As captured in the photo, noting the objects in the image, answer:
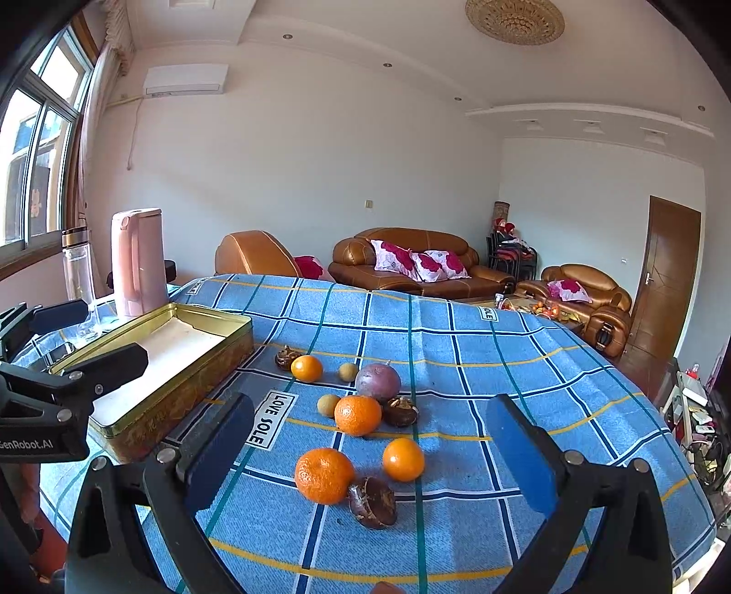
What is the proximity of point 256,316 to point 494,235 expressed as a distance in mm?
4042

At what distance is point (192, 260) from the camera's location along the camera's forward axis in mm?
2182

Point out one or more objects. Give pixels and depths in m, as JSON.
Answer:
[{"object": "purple passion fruit", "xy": [378, 383], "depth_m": 0.302}, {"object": "smaller orange", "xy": [403, 459], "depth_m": 0.211}, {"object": "blue plaid cloth", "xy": [457, 347], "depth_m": 0.447}, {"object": "large mandarin", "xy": [323, 475], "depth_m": 0.178}, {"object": "dark brown fruit", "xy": [373, 501], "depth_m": 0.162}]

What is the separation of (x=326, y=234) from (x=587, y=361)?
9.022 ft

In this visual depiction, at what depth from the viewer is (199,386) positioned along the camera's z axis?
10.86 inches

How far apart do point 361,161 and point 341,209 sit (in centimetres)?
61.1

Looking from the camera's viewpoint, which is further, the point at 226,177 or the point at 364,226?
the point at 364,226

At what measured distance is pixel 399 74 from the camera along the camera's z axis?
2416 mm

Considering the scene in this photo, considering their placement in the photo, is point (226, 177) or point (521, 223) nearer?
point (226, 177)

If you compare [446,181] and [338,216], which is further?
[446,181]

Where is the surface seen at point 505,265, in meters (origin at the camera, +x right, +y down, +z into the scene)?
(1.942, -0.701, 3.623)

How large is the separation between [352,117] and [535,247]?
10.357ft

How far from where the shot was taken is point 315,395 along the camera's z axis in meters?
0.33

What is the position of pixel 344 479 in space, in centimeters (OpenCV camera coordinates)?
(-1.8, 12.1, 18.1)

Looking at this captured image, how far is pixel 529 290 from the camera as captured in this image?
2981mm

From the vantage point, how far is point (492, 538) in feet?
0.49

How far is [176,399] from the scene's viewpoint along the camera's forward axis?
0.23m

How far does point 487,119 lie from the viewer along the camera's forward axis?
3198 mm
